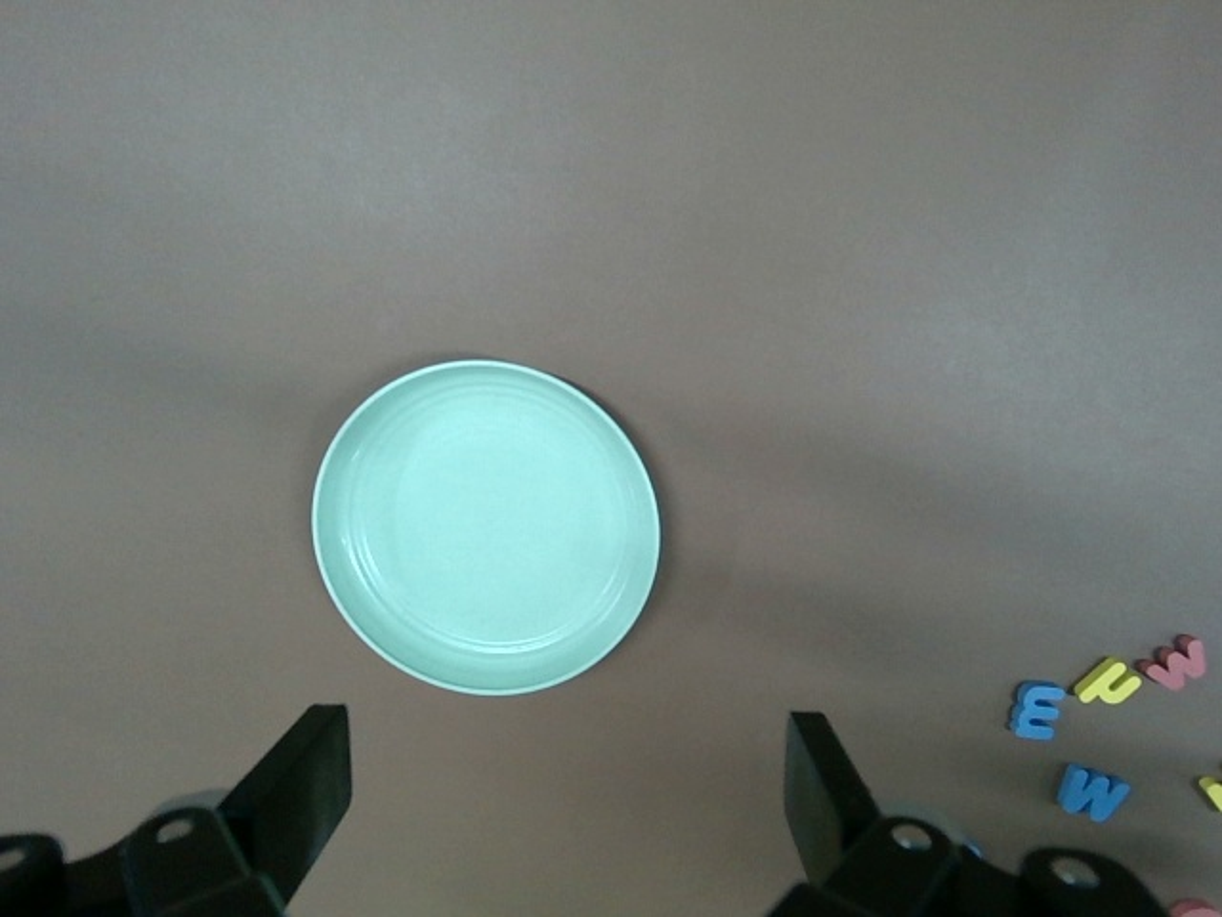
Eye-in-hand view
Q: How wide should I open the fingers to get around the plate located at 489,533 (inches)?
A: I'd put it at 7.8 in.
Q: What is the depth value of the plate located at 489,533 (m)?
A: That's 0.444 m.
